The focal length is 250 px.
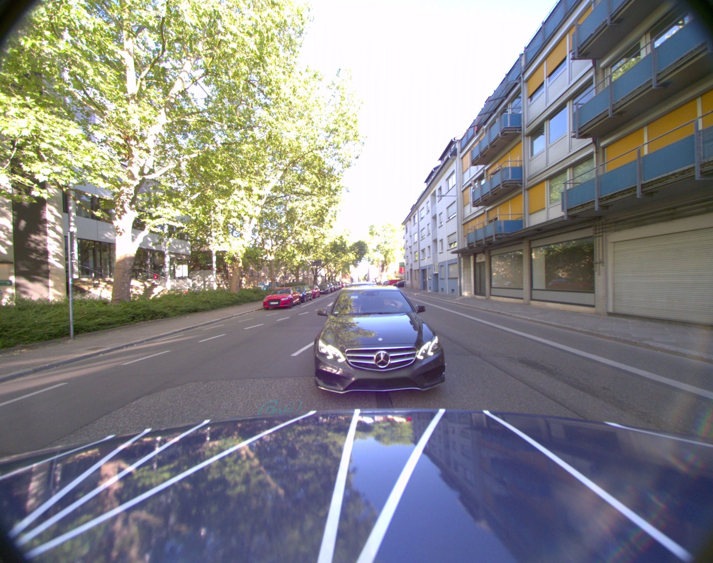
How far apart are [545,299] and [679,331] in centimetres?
507

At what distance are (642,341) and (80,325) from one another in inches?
627

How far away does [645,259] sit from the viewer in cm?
771

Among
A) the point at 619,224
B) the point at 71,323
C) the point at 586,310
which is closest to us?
the point at 71,323

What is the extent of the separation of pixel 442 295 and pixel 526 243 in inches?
453

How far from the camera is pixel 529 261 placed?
12.8 meters

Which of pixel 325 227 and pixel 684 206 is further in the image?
pixel 325 227

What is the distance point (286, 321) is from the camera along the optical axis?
11465 mm

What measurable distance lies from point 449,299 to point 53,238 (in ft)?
82.3

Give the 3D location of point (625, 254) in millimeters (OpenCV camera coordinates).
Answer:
(8839, -983, 8262)

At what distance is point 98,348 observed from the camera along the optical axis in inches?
280

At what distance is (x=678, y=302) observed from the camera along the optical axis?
271 inches

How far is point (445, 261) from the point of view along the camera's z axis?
25.4 meters

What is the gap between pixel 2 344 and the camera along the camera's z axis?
6.26 m

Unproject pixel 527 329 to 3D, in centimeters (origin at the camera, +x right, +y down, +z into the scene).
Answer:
(580, 154, 855)

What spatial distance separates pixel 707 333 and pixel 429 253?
2614 cm

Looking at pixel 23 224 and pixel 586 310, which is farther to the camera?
pixel 23 224

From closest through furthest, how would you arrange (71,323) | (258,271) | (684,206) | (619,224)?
(684,206), (71,323), (619,224), (258,271)

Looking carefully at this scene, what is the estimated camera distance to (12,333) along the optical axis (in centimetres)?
655

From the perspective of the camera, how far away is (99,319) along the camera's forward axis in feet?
28.4

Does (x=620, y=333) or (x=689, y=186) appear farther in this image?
(x=620, y=333)

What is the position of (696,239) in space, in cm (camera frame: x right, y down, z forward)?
(883, -117, 652)

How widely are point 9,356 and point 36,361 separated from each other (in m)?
0.87
